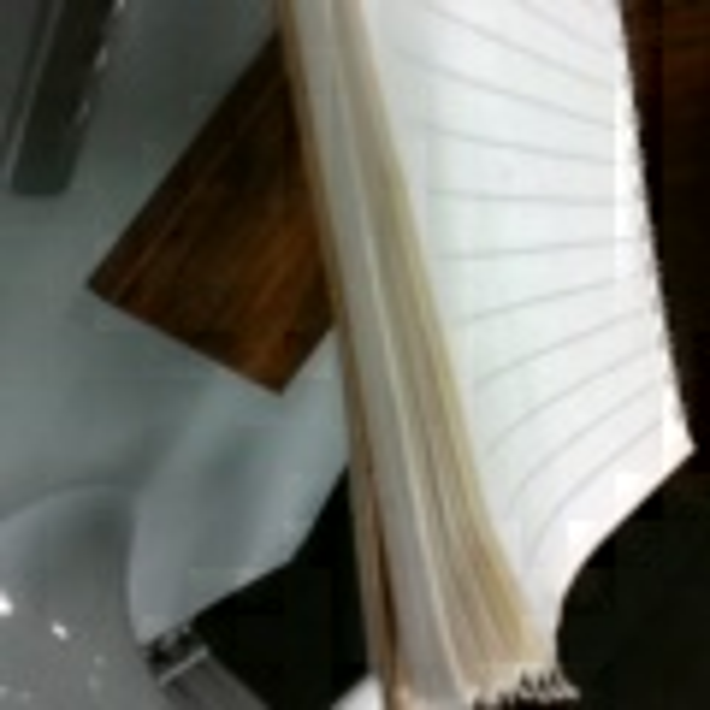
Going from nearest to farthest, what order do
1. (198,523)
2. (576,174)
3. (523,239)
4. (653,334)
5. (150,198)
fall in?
(523,239), (576,174), (653,334), (150,198), (198,523)

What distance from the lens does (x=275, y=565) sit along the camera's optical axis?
62.2cm

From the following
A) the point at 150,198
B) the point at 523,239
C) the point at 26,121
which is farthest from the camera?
the point at 150,198

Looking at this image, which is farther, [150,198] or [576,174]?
[150,198]

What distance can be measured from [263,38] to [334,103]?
0.716ft

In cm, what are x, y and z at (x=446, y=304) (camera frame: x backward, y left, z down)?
(-10.8, -0.8, -0.9)

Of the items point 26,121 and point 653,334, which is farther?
point 26,121

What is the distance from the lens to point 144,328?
13.68 inches

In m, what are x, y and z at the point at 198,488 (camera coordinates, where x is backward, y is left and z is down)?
(-0.464, 0.096, 0.054)

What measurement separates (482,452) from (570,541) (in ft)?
0.125

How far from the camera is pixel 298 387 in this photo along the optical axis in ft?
1.641

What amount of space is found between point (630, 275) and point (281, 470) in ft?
1.241

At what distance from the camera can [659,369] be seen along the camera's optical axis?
0.201 m

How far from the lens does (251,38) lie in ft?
0.968

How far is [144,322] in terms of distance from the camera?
1.093 ft

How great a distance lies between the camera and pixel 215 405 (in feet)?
1.409

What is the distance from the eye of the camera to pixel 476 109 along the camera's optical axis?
0.126m

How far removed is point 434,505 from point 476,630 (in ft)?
0.050

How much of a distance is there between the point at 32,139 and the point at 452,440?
0.195 meters

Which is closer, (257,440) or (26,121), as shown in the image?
(26,121)

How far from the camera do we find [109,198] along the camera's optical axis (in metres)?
0.287

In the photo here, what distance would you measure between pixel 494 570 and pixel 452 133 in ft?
0.186

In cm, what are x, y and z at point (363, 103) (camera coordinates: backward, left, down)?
(-9.9, 0.2, -3.1)
